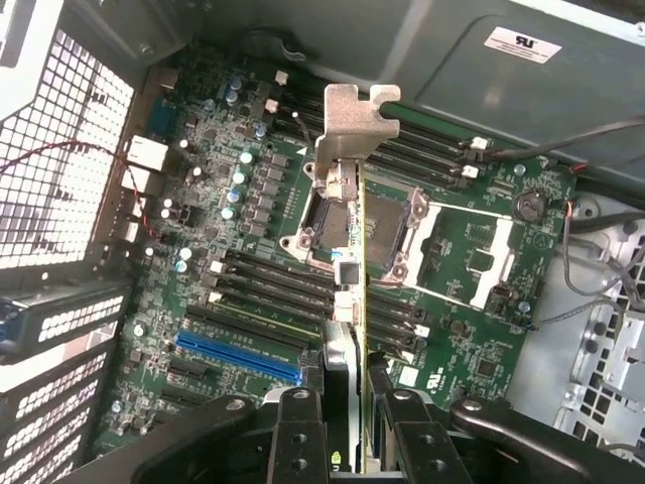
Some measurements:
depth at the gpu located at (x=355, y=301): 15.5 cm.
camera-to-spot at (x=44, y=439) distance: 22.7 cm.
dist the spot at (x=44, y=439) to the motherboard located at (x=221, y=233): 16.1 cm.
